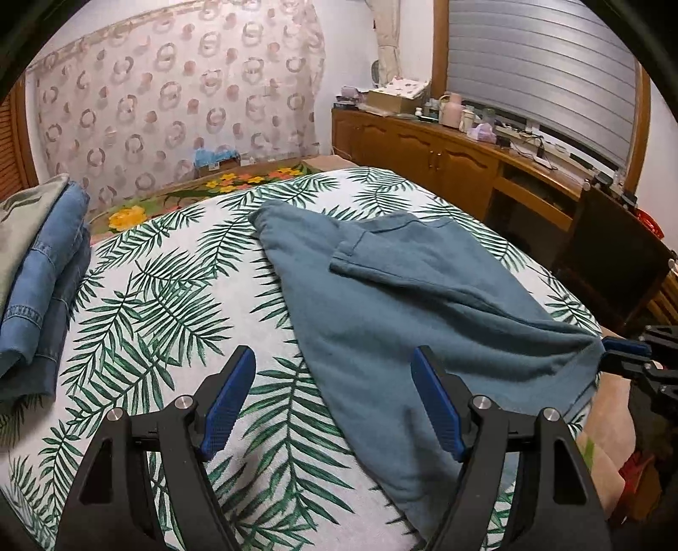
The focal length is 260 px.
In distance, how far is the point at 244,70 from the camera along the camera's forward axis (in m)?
1.37

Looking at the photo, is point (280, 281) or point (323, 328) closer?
point (323, 328)

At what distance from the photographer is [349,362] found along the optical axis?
15.8cm

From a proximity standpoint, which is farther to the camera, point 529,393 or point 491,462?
point 529,393

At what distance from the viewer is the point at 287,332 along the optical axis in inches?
7.14

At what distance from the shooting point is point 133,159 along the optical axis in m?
1.34

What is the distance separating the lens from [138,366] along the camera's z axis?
14.9 cm

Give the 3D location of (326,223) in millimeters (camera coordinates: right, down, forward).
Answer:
(-6, -61, 257)

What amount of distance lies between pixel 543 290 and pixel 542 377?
0.13m

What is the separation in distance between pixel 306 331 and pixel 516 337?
15.0cm

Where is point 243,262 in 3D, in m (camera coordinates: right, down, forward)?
(-0.084, -0.021, 0.238)

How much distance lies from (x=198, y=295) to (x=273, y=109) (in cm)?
203.4

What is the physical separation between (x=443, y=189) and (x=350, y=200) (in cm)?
125.7

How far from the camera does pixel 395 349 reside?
16.0 cm

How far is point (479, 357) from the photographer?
0.15 m

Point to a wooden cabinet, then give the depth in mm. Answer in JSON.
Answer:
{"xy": [445, 161], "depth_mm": 1252}

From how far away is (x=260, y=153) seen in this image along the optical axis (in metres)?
1.86

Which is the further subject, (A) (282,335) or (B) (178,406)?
(A) (282,335)
